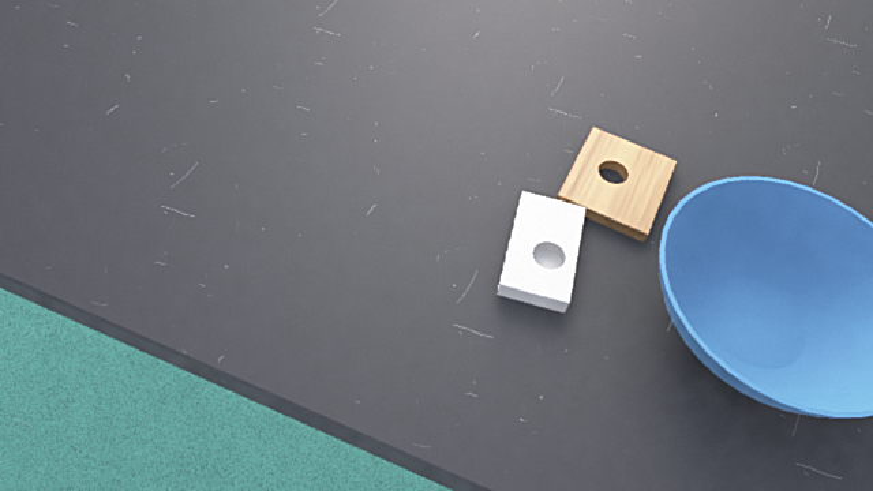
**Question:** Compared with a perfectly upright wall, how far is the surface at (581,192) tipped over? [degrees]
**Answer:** 90 deg

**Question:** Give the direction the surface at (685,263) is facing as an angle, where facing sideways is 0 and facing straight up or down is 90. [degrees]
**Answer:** 46 deg

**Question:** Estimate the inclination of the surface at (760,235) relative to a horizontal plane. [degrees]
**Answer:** 47 deg

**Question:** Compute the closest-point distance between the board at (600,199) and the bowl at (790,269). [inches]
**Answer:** 1.0 in

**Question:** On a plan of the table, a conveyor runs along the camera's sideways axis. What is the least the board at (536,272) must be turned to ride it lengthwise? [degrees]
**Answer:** 75 deg

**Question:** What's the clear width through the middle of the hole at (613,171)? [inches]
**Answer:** 1.0 in

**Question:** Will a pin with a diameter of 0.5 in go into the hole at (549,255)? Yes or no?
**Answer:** yes

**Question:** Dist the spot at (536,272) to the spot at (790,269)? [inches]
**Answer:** 7.4 in

